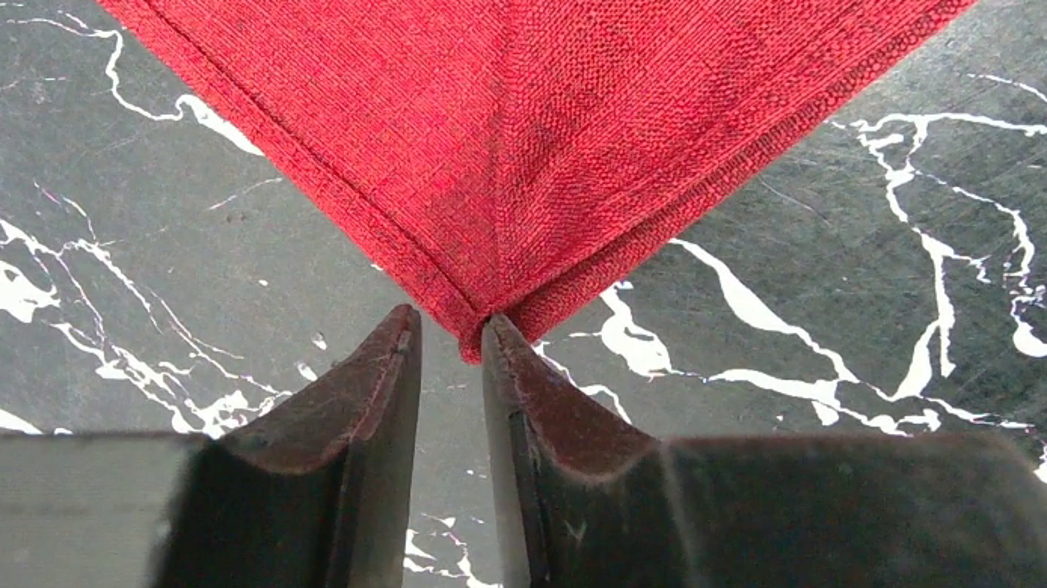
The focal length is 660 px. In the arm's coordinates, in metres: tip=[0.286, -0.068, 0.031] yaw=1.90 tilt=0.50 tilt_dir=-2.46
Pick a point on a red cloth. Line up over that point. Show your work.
Red cloth: at (516, 55)
Spot straight below the gripper: (453, 304)
Error right in the picture ≈ 0.012 m
Error up in the picture ≈ 0.057 m
Picture right, in the arm's axes = (cos(yaw), sin(yaw)) = (cos(1.90), sin(1.90)) = (-0.323, 0.946)
Picture up, in the arm's axes = (-sin(yaw), cos(yaw)) = (-0.946, -0.323)
Move = error right · picture right + error up · picture up = 0.012 · (-0.323, 0.946) + 0.057 · (-0.946, -0.323) = (-0.058, -0.007) m
Target = tip + move = (0.286, -0.068) + (-0.058, -0.007) = (0.228, -0.075) m
Length of the move = √((-0.058)² + (-0.007)²) = 0.058 m
Lined up before moving (within 0.02 m)? 0.058 ≥ 0.02, so no
